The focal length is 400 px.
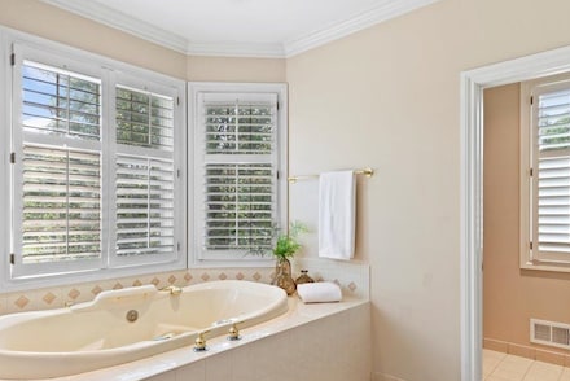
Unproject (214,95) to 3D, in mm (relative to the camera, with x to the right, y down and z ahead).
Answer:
(-567, -760, 3251)

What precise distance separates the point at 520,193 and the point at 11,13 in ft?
12.3

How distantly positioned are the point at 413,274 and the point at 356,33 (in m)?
1.73

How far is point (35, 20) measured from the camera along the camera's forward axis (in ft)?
8.00

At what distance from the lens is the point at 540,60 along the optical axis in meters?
2.11

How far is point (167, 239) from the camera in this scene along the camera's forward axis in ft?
9.96

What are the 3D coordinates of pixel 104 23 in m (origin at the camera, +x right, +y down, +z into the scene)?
(-1.22, -1.12, 2.76)

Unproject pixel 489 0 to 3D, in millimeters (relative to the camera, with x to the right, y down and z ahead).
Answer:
(1160, -1073, 2315)

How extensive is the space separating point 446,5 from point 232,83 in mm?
1633

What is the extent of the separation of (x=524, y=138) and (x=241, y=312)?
8.63 ft

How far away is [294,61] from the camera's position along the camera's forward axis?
129 inches

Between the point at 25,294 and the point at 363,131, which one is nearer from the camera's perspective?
the point at 25,294

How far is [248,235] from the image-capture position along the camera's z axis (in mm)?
3201

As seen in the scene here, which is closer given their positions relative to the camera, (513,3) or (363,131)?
(513,3)

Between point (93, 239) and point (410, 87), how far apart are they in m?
2.30

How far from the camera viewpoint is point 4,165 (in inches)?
88.4

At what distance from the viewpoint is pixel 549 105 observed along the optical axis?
3131 mm

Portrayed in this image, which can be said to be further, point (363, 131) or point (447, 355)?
point (363, 131)

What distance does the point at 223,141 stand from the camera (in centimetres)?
325

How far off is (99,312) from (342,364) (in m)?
1.54

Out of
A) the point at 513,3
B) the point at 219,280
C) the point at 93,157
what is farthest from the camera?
the point at 219,280

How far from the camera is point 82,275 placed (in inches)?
100

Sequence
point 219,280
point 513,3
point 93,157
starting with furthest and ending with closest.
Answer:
point 219,280 > point 93,157 > point 513,3
